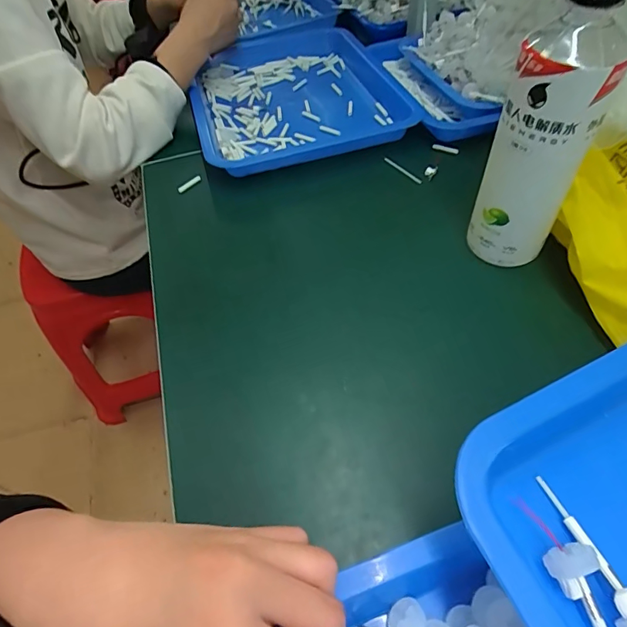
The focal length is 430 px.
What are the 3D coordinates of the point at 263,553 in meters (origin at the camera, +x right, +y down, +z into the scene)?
(-0.023, 0.110, 0.198)

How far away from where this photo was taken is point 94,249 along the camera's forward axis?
0.707 m

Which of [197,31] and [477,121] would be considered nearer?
[477,121]

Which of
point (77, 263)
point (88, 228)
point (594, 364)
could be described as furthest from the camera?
point (77, 263)

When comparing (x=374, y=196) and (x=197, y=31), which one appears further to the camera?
(x=197, y=31)

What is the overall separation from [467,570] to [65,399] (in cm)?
126.1

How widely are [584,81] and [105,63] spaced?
2.622ft

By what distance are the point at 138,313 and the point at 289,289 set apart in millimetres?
561

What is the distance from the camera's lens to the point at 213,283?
443 mm

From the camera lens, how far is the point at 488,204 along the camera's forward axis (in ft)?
1.194

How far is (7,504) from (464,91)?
1.912 ft

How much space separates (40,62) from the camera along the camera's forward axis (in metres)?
0.440

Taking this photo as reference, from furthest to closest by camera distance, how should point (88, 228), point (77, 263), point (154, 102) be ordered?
1. point (77, 263)
2. point (88, 228)
3. point (154, 102)

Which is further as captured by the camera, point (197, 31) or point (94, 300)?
point (94, 300)

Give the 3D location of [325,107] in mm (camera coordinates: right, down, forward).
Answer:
(17, -284, 596)

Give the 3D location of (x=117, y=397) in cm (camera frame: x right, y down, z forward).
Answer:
(-47.5, 20.5, 105.1)

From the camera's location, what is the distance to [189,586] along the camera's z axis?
0.178 m

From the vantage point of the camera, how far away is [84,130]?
0.490m

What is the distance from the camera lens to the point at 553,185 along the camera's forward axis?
0.328 m

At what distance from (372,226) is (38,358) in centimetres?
119.1

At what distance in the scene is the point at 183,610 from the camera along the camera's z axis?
171mm

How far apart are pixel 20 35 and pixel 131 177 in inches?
13.14

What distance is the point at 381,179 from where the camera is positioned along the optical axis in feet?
1.606
